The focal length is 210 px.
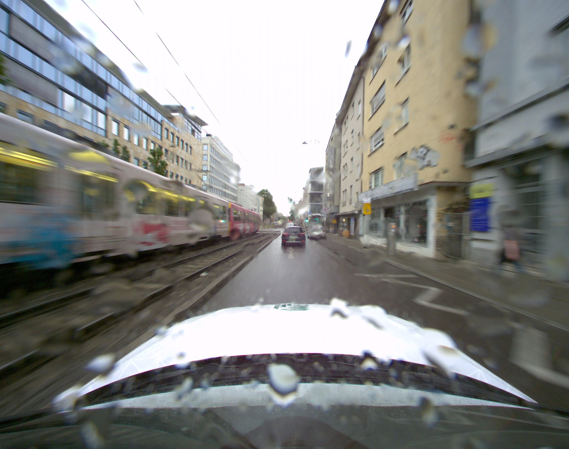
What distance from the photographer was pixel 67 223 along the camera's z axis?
515 centimetres

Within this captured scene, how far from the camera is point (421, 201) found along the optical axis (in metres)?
11.2

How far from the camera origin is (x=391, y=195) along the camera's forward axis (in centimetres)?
1171

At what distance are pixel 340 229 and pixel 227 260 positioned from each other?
22.6 metres

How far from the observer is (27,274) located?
4.47m

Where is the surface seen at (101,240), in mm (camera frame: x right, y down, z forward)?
(-5081, 433, 6048)

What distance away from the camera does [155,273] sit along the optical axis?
22.5 feet

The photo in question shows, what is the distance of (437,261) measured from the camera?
27.7 ft

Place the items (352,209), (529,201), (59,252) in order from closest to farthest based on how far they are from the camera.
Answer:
(59,252) < (529,201) < (352,209)

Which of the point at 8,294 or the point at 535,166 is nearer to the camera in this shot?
the point at 8,294

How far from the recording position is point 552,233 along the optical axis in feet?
16.3

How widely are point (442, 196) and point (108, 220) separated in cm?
1223

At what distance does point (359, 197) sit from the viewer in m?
17.4

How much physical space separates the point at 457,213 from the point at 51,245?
43.1ft

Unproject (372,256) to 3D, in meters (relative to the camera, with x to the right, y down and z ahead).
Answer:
(4.34, 1.54, 10.44)

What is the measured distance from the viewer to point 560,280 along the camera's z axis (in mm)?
4864

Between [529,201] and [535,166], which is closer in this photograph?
[535,166]

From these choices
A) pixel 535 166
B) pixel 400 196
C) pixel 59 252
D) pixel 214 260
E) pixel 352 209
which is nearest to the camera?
pixel 59 252

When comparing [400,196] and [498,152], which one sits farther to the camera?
[400,196]

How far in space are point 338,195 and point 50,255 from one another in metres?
28.6

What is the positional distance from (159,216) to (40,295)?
4.48m

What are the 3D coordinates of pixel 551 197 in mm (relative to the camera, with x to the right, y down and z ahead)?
(6387, -631, 4961)

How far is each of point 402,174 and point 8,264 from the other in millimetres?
14981
